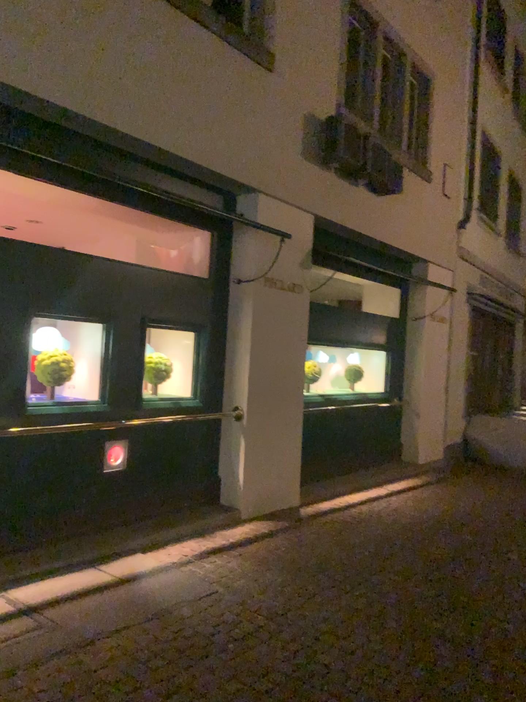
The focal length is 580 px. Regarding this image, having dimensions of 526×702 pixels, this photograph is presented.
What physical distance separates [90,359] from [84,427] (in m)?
0.59

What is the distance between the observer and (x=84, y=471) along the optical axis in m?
4.49

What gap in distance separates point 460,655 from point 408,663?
14.6 inches

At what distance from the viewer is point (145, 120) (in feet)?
14.4

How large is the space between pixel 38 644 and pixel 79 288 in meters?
2.41

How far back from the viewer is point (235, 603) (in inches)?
146

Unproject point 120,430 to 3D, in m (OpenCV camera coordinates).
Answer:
(-1.14, 0.71, 4.73)

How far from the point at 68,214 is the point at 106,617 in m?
2.83

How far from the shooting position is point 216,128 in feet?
16.2

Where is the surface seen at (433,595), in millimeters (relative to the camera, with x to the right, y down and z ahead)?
(1208, 1778, 4133)

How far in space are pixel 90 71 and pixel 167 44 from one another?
861mm

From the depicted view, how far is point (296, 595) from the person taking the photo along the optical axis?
3.92 m

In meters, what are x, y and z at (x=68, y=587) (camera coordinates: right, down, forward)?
(-1.20, 1.51, 3.63)

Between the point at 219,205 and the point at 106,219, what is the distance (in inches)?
36.9

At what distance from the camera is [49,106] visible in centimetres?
375

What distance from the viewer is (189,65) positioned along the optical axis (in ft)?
15.5

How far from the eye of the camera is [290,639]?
3314 millimetres

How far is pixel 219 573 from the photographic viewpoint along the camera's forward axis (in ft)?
13.6
